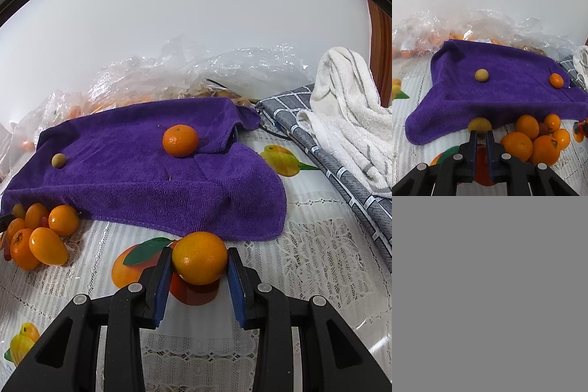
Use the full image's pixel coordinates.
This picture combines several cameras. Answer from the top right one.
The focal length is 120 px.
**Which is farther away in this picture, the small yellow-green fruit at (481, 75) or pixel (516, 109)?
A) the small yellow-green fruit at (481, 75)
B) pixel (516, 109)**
A

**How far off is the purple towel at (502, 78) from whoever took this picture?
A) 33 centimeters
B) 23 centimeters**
B

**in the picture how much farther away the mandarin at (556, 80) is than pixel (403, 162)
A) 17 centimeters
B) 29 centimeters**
A

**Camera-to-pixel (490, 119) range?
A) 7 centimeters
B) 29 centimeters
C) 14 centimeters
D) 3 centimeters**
C

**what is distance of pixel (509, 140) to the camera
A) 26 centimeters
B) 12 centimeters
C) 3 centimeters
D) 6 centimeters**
B

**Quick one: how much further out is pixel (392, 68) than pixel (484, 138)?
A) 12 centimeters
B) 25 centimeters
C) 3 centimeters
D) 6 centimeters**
D

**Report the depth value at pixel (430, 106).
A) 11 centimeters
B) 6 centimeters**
A

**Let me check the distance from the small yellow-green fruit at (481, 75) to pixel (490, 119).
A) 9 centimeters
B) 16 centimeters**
A

